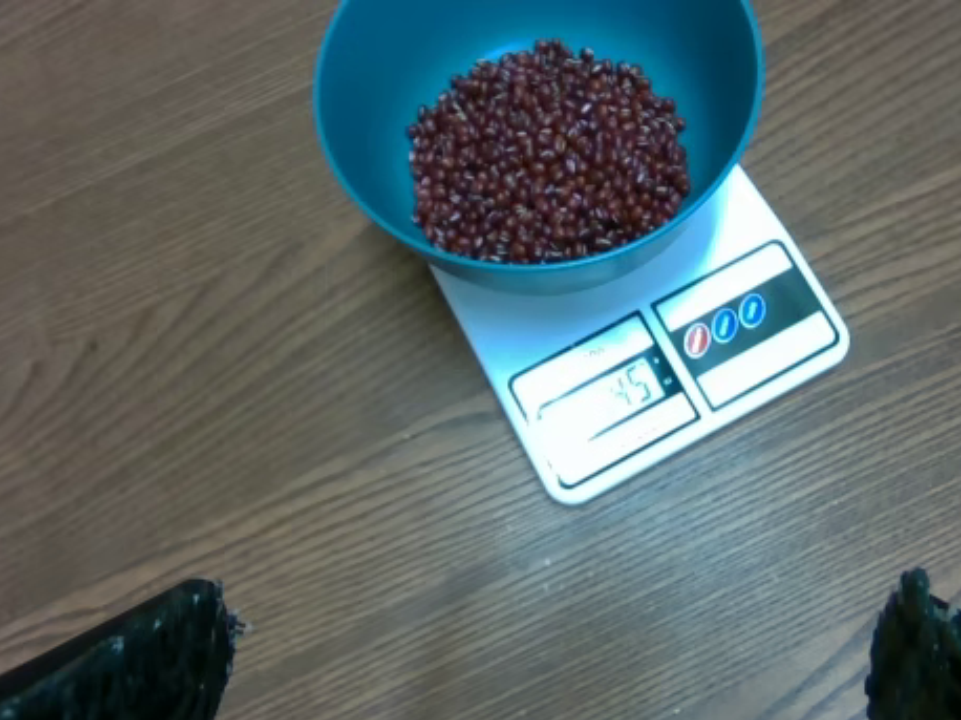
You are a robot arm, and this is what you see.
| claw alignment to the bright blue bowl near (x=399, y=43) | Left 2.8 inches, up 2.9 inches |
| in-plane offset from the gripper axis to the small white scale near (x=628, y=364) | Right 1.2 inches, down 2.2 inches |
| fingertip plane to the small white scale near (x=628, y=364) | 8.1 inches |
